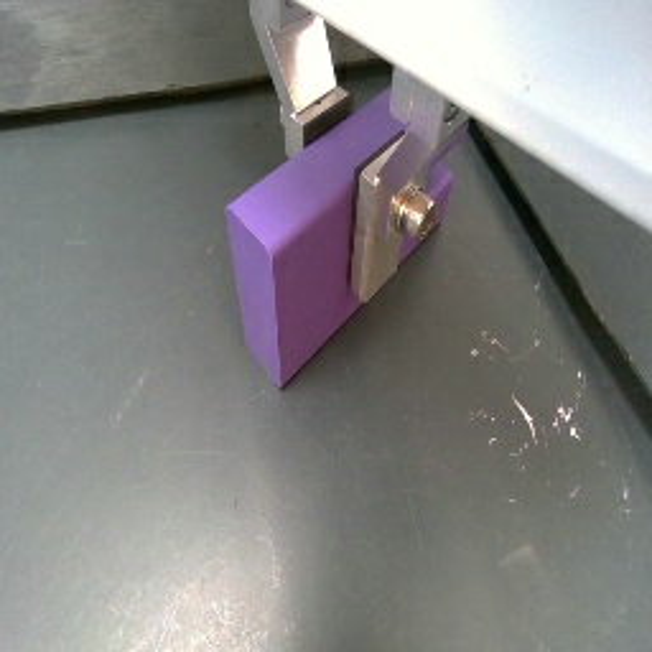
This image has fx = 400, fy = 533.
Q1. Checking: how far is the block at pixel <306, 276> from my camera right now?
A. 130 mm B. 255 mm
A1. A.

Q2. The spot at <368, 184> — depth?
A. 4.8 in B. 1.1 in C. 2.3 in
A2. A.

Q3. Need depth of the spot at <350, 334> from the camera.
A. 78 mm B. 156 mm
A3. B.

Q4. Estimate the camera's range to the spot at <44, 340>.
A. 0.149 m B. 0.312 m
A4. A.

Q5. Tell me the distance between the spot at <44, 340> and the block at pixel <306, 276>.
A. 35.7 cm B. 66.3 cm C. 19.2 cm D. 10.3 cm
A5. D.

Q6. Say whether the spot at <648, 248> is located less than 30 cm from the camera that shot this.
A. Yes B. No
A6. A.

